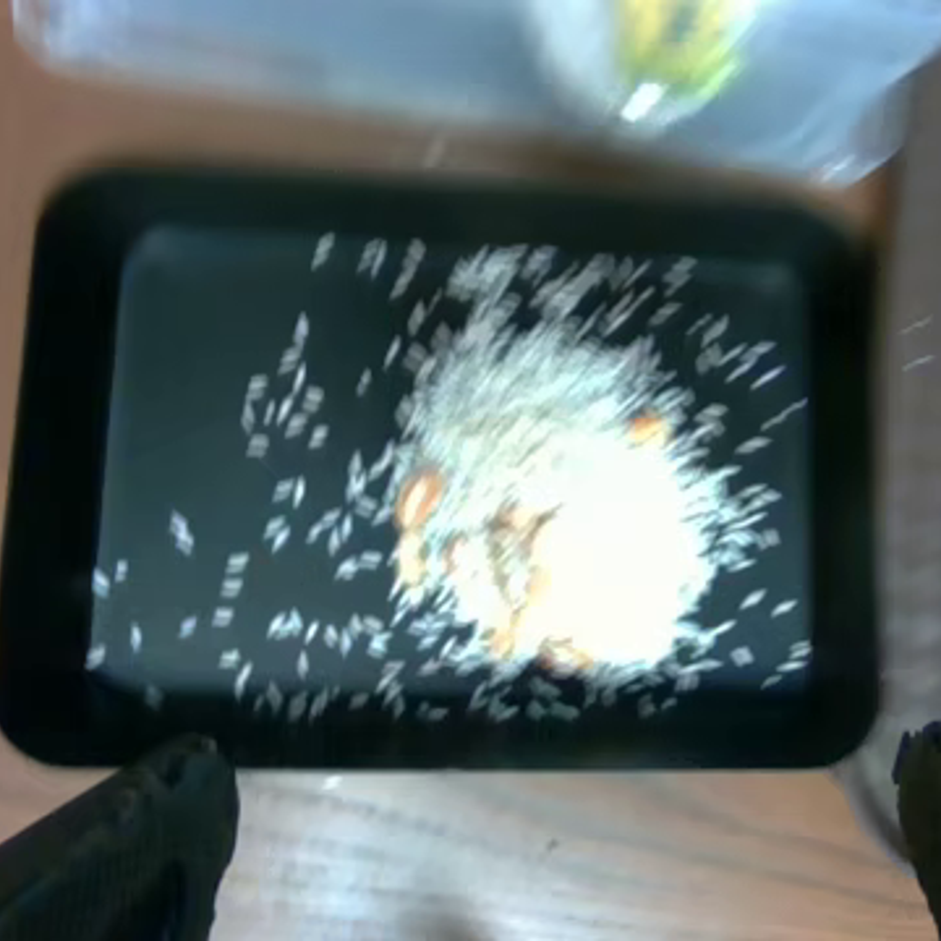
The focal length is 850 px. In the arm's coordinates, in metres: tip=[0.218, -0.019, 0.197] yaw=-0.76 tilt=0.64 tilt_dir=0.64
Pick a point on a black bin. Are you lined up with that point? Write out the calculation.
Black bin: pixel (58, 471)
Where the gripper would land if lowered straight down: (479, 668)
Gap right in the picture: about -0.137 m
Gap up in the picture: about 0.061 m
Picture right, in the arm's axes = (cos(yaw), sin(yaw)) = (cos(-0.76), sin(-0.76)) = (0.725, -0.689)
Picture up, in the arm's axes = (-sin(yaw), cos(yaw)) = (0.689, 0.725)
Move = gap right * picture right + gap up * picture up = -0.137 * (0.725, -0.689) + 0.061 * (0.689, 0.725) = (-0.057, 0.139) m
New position = tip + move = (0.218, -0.019) + (-0.057, 0.139) = (0.161, 0.120) m
Distance to move = sqrt((-0.057)^2 + 0.139^2) = 0.150 m
Lined up (within 0.02 m)? 0.150 >= 0.02, so no
